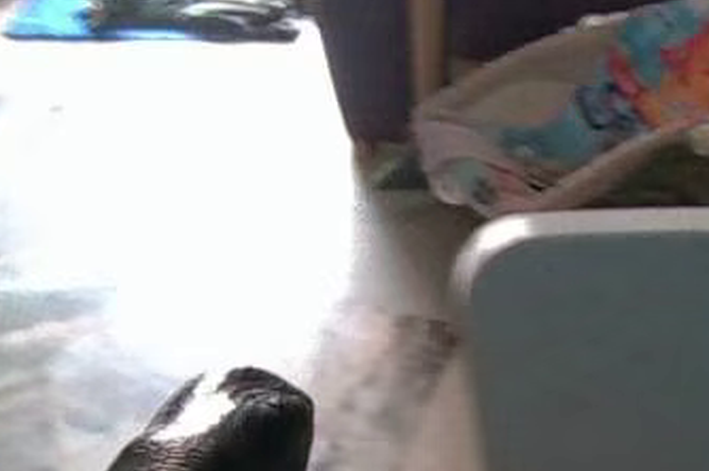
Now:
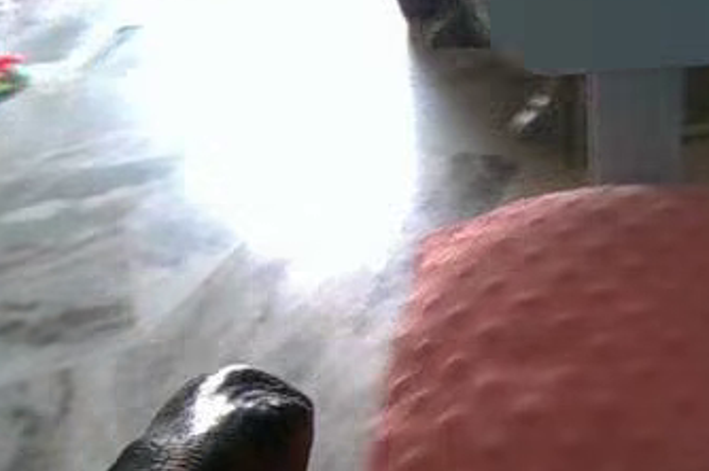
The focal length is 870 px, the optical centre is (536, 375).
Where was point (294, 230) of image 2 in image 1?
hidden
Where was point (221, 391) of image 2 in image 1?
on the gripper
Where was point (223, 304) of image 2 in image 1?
out of view
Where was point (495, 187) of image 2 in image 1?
[439, 362]
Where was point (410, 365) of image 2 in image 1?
out of view
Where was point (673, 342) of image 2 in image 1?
out of view
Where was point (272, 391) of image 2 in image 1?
on the gripper
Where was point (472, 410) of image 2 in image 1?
out of view
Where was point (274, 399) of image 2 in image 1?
on the gripper
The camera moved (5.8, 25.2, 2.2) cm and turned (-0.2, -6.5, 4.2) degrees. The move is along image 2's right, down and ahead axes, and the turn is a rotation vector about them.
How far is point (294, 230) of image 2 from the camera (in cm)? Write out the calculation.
In image 1: hidden, so can't triangulate
Depth: about 119.5 cm
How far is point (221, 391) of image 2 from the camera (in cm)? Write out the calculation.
In image 1: it moves with the camera, so can't triangulate
Depth: about 9.3 cm
